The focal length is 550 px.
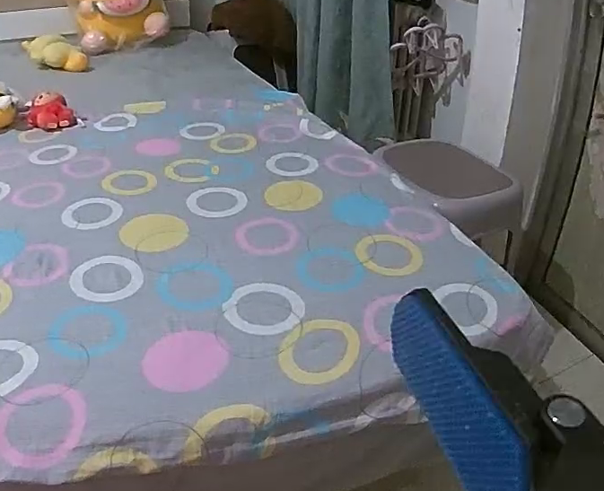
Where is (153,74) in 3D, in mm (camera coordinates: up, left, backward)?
(525, 451, -1603)

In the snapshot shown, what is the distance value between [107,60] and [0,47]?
0.552 metres

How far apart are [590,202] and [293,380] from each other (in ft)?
3.484

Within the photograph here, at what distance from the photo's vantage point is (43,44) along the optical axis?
5.324ft

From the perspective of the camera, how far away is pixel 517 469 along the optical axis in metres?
0.091

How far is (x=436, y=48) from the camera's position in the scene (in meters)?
1.480

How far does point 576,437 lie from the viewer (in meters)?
0.091

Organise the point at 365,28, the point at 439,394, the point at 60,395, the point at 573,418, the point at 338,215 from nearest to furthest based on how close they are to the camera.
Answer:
the point at 573,418 < the point at 439,394 < the point at 60,395 < the point at 338,215 < the point at 365,28

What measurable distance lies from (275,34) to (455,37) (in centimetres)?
78.3

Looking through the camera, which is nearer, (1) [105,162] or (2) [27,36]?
(1) [105,162]

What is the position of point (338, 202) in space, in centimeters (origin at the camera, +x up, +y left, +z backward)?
(7.4, -6.5, -97.1)

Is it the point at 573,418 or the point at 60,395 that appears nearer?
the point at 573,418

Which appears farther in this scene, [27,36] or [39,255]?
[27,36]

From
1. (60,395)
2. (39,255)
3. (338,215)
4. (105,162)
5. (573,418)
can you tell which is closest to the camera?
(573,418)

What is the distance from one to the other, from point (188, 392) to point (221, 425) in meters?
0.055

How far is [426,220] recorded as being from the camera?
0.932 metres

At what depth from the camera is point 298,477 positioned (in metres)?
0.627

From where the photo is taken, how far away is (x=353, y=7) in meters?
1.511

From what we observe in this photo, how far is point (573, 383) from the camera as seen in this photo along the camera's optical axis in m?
1.244

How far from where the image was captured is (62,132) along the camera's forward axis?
1.188 metres

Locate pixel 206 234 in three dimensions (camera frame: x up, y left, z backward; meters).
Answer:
(0.017, 0.149, -0.862)

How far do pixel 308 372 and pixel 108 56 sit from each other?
62.91 inches

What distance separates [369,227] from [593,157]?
0.760 metres
